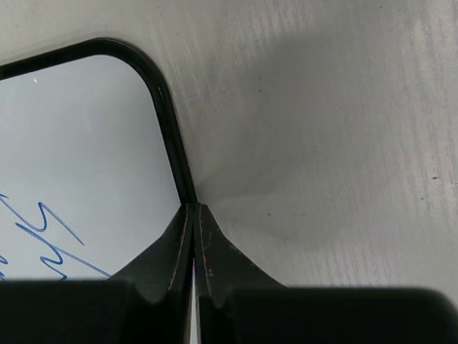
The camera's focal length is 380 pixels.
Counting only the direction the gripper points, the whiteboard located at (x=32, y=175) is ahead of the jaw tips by 3.0 centimeters.
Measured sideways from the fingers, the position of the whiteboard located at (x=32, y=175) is 7.6 centimeters left.
